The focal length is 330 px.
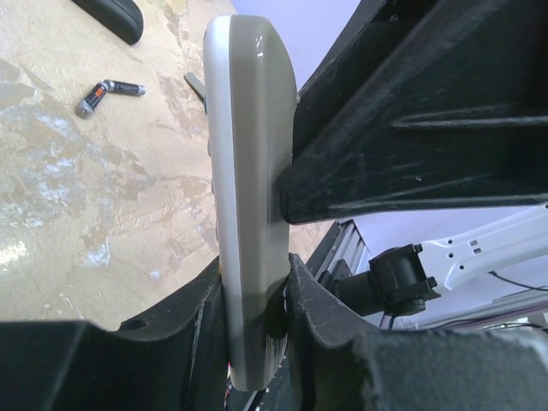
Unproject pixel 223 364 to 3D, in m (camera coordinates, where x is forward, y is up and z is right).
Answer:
(0.108, -0.051, -0.018)

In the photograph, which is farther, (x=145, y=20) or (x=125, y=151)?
(x=145, y=20)

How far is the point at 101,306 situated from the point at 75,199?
2.96 inches

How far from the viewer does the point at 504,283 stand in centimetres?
69.2

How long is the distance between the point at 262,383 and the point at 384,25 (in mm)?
119

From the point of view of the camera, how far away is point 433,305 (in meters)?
0.76

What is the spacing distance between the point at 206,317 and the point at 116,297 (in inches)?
6.78

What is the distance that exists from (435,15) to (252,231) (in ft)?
0.23

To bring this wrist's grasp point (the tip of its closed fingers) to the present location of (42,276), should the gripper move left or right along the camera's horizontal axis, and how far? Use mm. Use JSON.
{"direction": "left", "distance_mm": 130}

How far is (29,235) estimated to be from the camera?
0.641ft

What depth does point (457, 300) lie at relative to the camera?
0.73 meters

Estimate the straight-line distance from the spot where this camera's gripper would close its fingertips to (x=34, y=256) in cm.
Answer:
14.2

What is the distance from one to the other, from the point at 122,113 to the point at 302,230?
0.32 m

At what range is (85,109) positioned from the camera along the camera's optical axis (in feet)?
0.84

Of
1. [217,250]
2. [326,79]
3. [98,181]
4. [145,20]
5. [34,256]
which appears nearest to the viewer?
[326,79]

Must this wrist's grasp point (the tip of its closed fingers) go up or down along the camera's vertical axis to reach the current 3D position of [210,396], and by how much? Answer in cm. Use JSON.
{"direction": "down", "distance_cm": 2.6}

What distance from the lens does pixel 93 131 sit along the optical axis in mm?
265

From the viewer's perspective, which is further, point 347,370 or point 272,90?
point 272,90

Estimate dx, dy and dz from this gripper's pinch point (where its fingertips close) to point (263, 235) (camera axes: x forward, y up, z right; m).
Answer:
(-0.056, 0.017, 0.004)

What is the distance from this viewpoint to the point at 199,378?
76 millimetres

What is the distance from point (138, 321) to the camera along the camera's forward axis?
78 mm

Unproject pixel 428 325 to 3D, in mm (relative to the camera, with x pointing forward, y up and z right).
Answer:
(760, -270, 342)

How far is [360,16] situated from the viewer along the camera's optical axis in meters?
0.11

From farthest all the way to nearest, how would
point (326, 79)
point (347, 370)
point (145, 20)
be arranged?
point (145, 20) > point (326, 79) > point (347, 370)

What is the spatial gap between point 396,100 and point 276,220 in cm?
4.4

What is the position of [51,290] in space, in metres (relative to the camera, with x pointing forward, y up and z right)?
(0.193, -0.048, -0.133)
